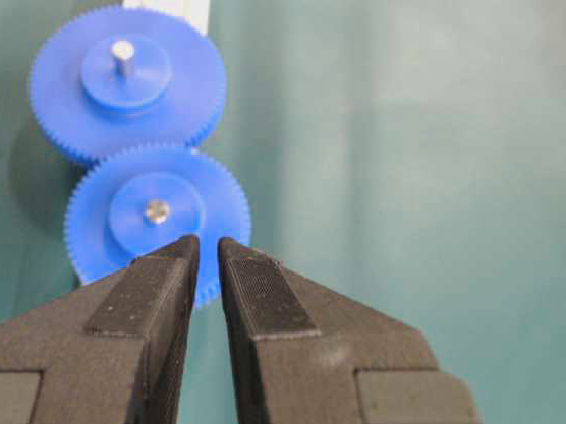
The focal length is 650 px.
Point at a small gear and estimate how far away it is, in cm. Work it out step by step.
Pixel: (123, 79)
Edges: (29, 98), (223, 64)
Size in the image = √((223 − 29)² + (98 − 64)²) = 197 px
Real size ≈ 12.0 cm
Depth = focal length × real size ÷ size in the image = 650 × 12.0 ÷ 197 = 39.6 cm
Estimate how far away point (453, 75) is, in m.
0.477
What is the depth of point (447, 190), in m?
0.439
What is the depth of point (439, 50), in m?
0.485
